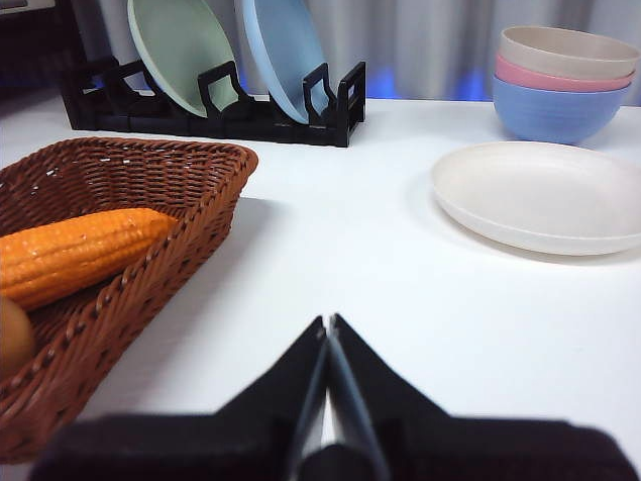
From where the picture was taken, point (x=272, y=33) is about 562 millimeters away.
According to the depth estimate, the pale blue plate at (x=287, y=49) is 601 millimeters from the camera.
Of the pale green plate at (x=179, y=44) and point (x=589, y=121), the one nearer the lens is point (x=589, y=121).
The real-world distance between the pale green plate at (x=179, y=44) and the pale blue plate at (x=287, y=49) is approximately 148 millimeters.
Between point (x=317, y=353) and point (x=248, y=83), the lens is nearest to point (x=317, y=353).
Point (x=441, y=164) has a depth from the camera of 446 millimeters.
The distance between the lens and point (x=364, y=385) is 89 millimeters.
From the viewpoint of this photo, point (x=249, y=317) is 306 millimeters away.
